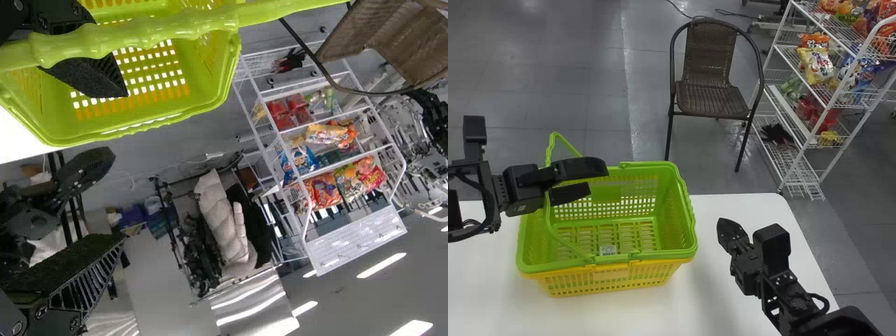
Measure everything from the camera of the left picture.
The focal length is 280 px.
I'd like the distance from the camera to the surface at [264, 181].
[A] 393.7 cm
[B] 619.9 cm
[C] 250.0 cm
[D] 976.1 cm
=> [A]
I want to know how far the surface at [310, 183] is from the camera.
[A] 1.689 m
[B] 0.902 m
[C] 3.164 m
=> [A]
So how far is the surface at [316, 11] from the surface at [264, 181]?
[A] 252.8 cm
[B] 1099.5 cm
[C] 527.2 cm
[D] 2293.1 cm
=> [A]
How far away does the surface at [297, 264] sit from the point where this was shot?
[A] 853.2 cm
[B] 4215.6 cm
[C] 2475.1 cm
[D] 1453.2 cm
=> [A]
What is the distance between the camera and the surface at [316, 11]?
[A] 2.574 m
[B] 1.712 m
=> [B]
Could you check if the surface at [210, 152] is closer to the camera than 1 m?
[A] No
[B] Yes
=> [A]
